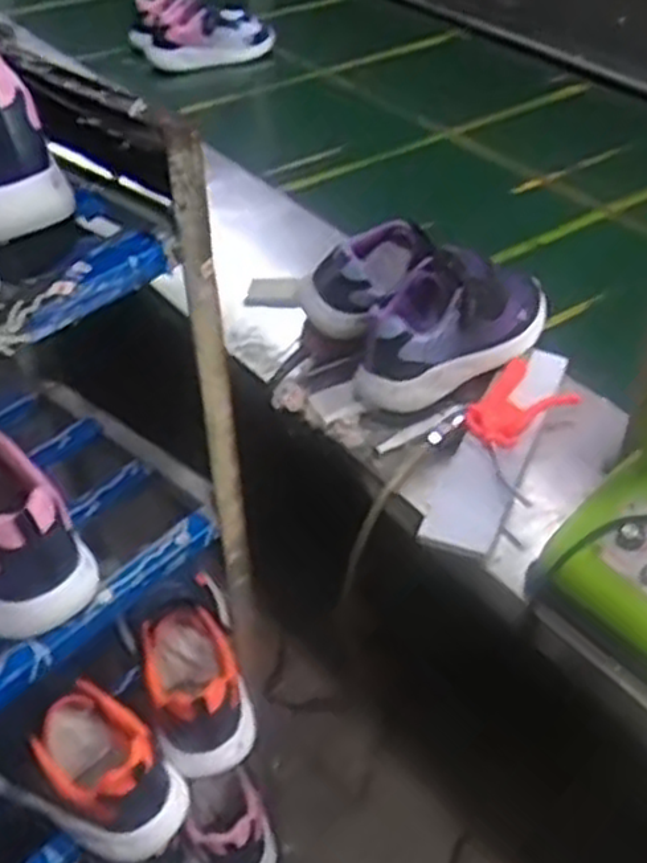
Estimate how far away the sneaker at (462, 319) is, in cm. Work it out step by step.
Opposite edges: (353, 389), (541, 284)
Physical size across the view ≈ 22.4 cm
Size in pixels = √((541 - 353)² + (389 - 284)²) = 215 px
Focal length ≈ 920 px
Distance = focal length × physical size / size in pixels = 920 × 22.4 / 215 = 95.9 cm
